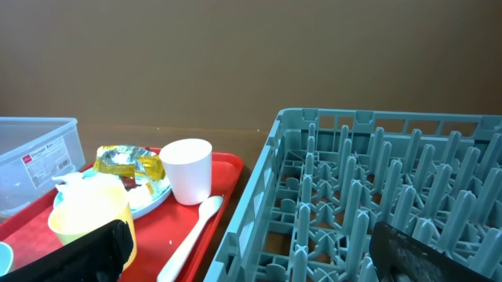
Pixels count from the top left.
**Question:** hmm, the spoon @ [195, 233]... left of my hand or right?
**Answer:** Left.

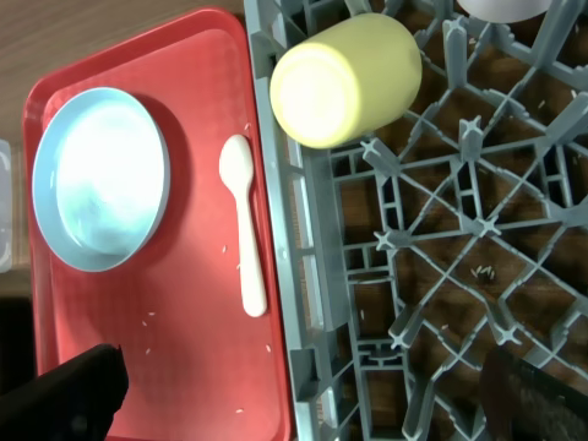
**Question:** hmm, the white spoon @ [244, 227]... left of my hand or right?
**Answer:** Left.

